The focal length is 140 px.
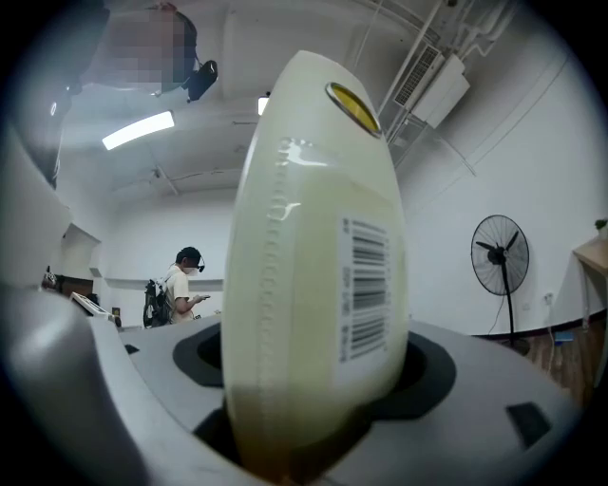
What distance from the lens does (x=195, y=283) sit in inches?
67.82

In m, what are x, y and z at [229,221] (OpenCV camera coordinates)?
(-1.219, -0.340, 2.101)

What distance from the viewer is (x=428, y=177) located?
1661mm

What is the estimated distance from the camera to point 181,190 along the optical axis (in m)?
2.112

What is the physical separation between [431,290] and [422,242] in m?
0.766

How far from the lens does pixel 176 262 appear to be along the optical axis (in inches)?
42.23

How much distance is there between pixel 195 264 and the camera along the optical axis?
44.85 inches

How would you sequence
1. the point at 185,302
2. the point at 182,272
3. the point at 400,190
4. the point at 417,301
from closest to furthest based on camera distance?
the point at 185,302, the point at 182,272, the point at 417,301, the point at 400,190

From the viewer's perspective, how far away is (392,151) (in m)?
2.124

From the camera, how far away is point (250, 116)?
1.470 m

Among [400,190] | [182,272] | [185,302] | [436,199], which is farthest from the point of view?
[400,190]

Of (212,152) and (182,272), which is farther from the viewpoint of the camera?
(212,152)

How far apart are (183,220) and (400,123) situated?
3743 millimetres

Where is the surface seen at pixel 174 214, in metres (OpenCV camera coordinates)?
(-2.401, -0.529, 2.038)

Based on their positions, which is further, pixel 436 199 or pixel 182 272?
pixel 436 199

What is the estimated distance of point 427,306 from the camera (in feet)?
5.758

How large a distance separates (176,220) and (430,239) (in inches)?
164.80

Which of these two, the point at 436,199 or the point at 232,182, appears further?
the point at 232,182

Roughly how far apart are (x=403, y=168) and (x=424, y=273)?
71.80 inches

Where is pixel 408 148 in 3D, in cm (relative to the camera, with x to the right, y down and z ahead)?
(170.1, -158.4, 184.0)

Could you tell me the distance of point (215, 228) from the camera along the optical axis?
2.042 m

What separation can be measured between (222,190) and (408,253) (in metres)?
3.462

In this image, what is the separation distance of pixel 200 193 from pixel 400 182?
11.972 feet
